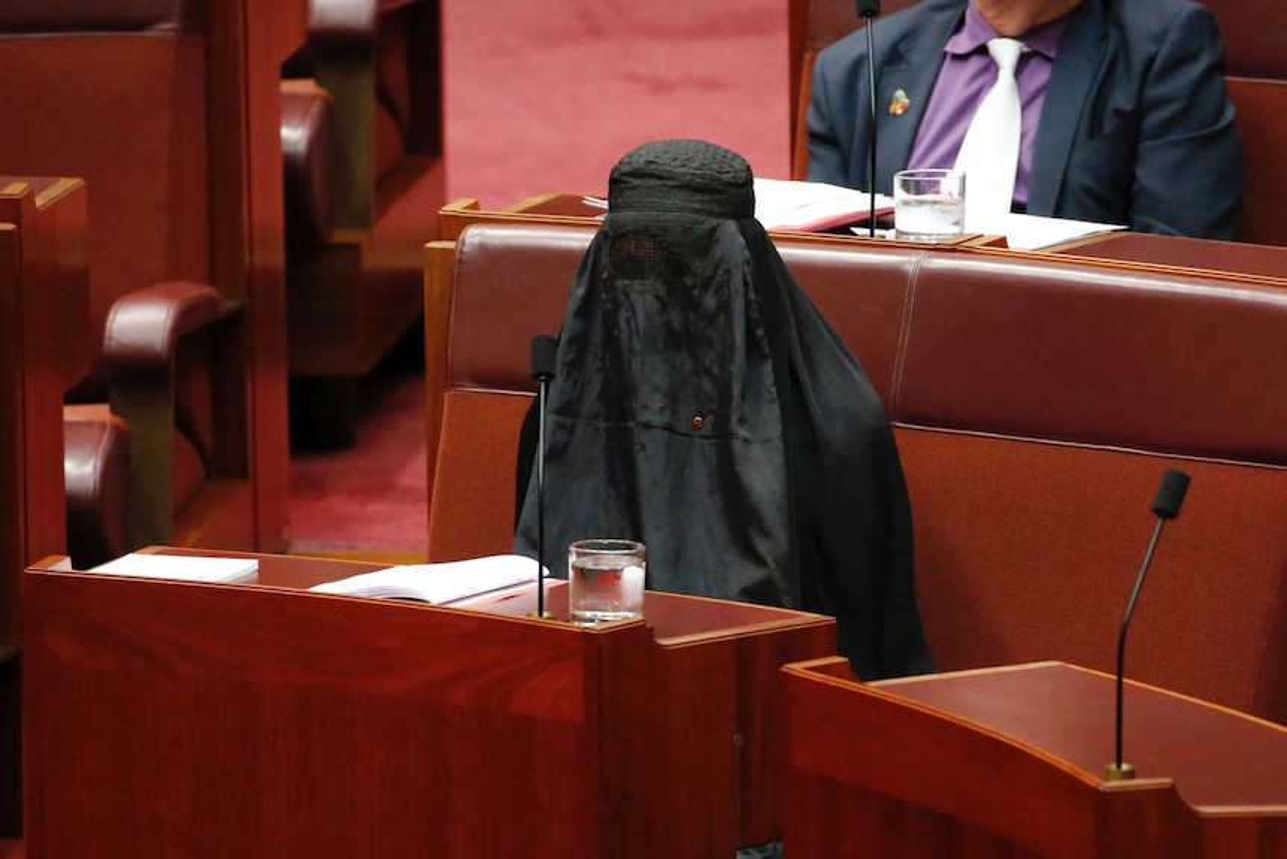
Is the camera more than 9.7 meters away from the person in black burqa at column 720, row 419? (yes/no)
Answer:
no
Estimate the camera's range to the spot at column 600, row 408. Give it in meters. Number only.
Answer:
4.122
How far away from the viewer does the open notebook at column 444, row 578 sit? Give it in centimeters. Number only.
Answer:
373.1
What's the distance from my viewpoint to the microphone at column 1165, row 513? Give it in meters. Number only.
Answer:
3.208
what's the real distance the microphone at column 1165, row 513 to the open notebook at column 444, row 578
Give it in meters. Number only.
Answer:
0.898
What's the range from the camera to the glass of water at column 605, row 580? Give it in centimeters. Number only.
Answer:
363.7
